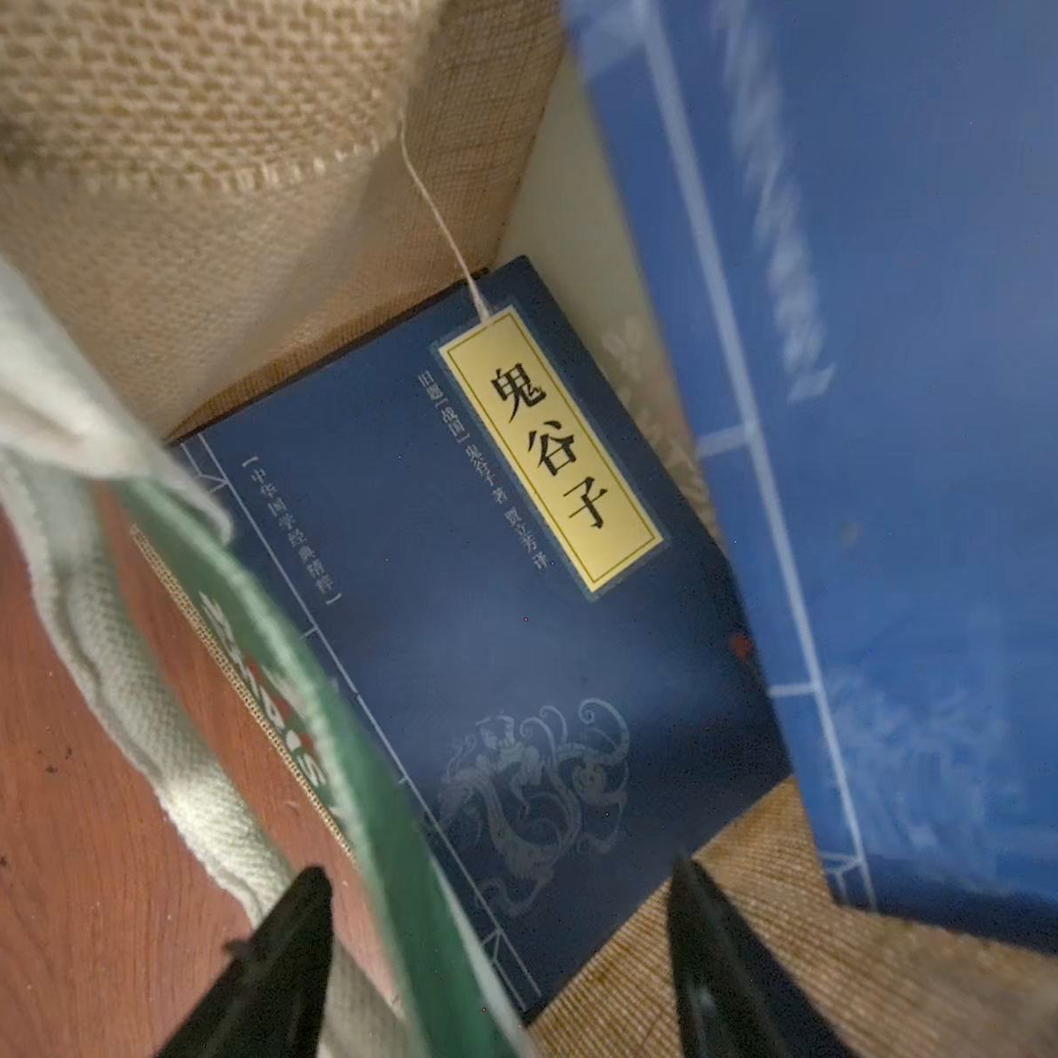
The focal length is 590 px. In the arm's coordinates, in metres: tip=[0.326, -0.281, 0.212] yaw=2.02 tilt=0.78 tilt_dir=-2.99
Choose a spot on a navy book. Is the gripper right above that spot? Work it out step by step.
Navy book: at (479, 545)
Where the gripper would land: (392, 773)
Error right in the picture ≈ 0.016 m
Error up in the picture ≈ 0.077 m
Picture right, in the arm's axes = (cos(yaw), sin(yaw)) = (cos(2.02), sin(2.02)) = (-0.434, 0.901)
Picture up, in the arm's axes = (-sin(yaw), cos(yaw)) = (-0.901, -0.434)
Move = error right × picture right + error up × picture up = 0.016 × (-0.434, 0.901) + 0.077 × (-0.901, -0.434) = (-0.076, -0.019) m
Goal = tip + move = (0.326, -0.281) + (-0.076, -0.019) = (0.250, -0.300) m
Distance to move = √((-0.076)² + (-0.019)²) = 0.078 m
Lined up (within 0.02 m)? 0.078 ≥ 0.02, so no
